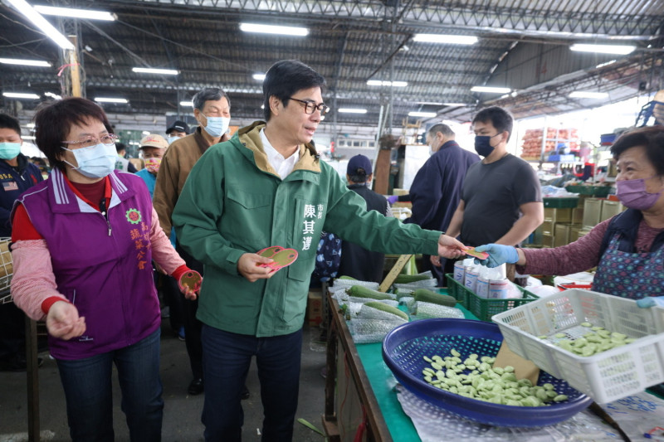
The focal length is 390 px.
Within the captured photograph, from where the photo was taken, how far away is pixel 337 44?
540 inches

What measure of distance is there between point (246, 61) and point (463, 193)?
13.4 metres

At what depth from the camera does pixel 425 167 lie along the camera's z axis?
152 inches

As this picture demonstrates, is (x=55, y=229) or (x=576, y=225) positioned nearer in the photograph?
(x=55, y=229)

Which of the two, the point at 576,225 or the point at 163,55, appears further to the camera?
the point at 163,55

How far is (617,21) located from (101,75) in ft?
58.0

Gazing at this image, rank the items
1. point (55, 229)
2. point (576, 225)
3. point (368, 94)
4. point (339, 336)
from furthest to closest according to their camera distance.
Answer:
point (368, 94) > point (576, 225) > point (339, 336) > point (55, 229)

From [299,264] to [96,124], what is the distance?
3.23 feet

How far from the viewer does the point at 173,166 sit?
8.18 feet

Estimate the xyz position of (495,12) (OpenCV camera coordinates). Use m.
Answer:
(4.35, -5.55, 10.36)

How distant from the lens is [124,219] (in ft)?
5.12

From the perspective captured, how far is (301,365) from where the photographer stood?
3.37 metres

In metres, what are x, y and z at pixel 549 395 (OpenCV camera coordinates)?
(0.61, 0.49, 1.10)

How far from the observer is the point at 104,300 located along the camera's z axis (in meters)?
1.50

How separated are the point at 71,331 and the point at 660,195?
2141 mm

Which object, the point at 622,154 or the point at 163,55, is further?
the point at 163,55

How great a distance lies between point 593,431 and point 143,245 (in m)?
1.65

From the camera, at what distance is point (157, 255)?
1793 millimetres

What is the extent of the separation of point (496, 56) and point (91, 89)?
1757cm

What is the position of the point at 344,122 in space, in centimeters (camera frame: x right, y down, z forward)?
(71, -581, 2298)

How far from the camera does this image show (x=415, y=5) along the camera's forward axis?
1052cm

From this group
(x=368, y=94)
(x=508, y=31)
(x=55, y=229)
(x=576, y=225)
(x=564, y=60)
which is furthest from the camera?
(x=368, y=94)

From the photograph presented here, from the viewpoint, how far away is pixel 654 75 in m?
12.1
